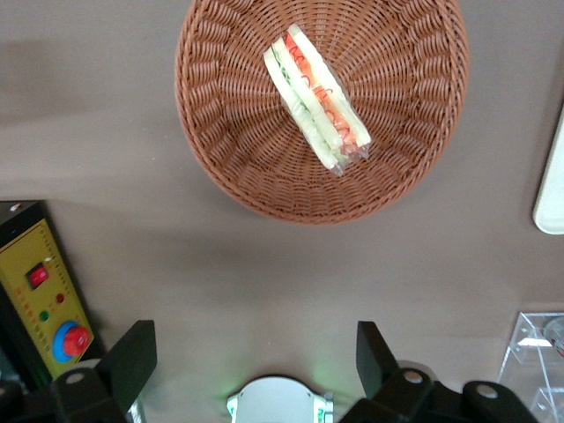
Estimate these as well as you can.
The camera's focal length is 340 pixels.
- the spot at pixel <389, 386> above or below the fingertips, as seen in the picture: below
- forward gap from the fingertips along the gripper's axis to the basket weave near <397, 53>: 23 centimeters
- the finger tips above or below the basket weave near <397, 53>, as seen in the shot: below
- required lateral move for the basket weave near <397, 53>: right
